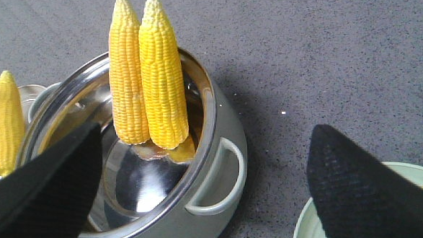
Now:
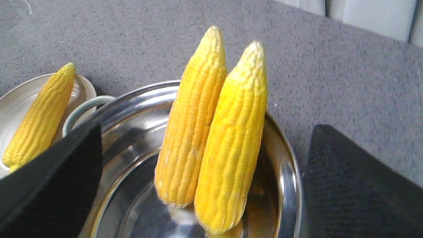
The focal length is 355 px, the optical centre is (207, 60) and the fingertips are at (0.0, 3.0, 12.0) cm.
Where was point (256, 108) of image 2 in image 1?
[166, 43]
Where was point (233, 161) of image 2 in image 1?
[163, 89]
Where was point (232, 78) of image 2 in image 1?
[142, 28]
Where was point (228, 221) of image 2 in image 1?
[177, 136]
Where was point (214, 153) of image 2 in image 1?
[148, 89]
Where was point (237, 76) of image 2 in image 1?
[145, 25]
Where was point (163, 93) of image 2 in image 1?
[103, 64]
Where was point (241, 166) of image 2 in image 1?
[170, 91]
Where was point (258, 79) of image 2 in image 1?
[160, 22]
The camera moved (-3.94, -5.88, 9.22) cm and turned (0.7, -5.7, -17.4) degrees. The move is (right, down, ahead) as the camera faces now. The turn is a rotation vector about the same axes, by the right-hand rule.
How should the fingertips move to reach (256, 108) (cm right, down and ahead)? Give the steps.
Same point in image 1: (166, 43)
Lens distortion: small
Without the rotation = (166, 43) rotated by (-0.7, 5.7, 17.4) degrees = (207, 41)
Parallax in y = 41 − 108 = -67 px
Pixels from centre = 41 − 60 = -19 px
Depth = (focal length × move down − pixels from centre × move ahead) / parallax = (355 × (-5.88) − (-19) × 9.22) / (-67) = (-2087.4 − (-175.18)) / (-67) = -1912.22 / (-67) = 28.5 cm
Right of the camera = (x − centre x) × depth / focal length = (256 − 207) × 28.5 / 355 = 3.9 cm
Down from the camera = (y − centre y) × depth / focal length = (108 − 60) × 28.5 / 355 = 3.9 cm
Offset = (right, down, depth) − fingertips = (3.9, 3.9, 28.5) − (0.0, 3.0, 12.0) = (3.9, 0.9, 16.5) cm
Between the fingers? no
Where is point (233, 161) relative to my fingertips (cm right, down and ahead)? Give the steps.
Same point in image 1: (163, 89)
Lens distortion: small
Without the rotation = (163, 89) rotated by (-0.7, 5.7, 17.4) degrees = (191, 84)
Parallax in y = 84 − 161 = -77 px
Pixels from centre = 84 − 60 = 24 px
Depth = (focal length × move down − pixels from centre × move ahead) / parallax = (355 × (-5.88) − 24 × 9.22) / (-77) = (-2087.4 − 221.28) / (-77) = -2308.68 / (-77) = 30.0 cm
Right of the camera = (x − centre x) × depth / focal length = (233 − 207) × 30.0 / 355 = 2.2 cm
Down from the camera = (y − centre y) × depth / focal length = (161 − 60) × 30.0 / 355 = 8.5 cm
Offset = (right, down, depth) − fingertips = (2.2, 8.5, 30.0) − (0.0, 3.0, 12.0) = (2.2, 5.5, 18.0) cm
Between the fingers? no
